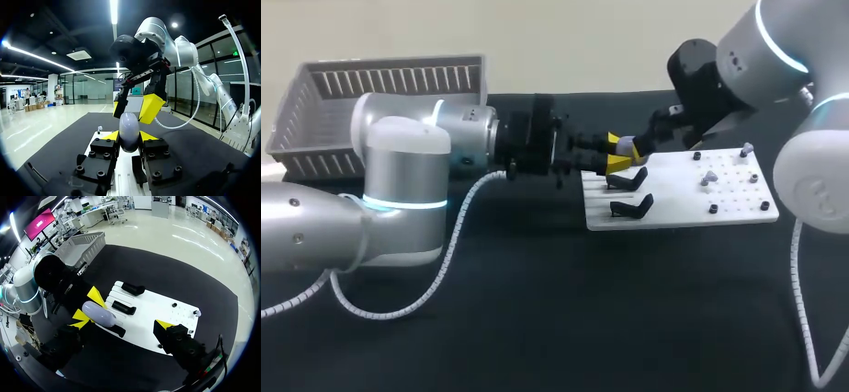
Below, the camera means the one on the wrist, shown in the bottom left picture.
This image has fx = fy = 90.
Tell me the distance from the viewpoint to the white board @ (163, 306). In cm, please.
22.7 cm
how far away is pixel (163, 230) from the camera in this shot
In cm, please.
171.7 cm
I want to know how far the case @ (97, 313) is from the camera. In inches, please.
4.1 in
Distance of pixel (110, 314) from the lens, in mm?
111 mm
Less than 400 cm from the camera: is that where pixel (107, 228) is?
yes
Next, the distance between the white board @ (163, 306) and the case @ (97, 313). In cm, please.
18.9 cm
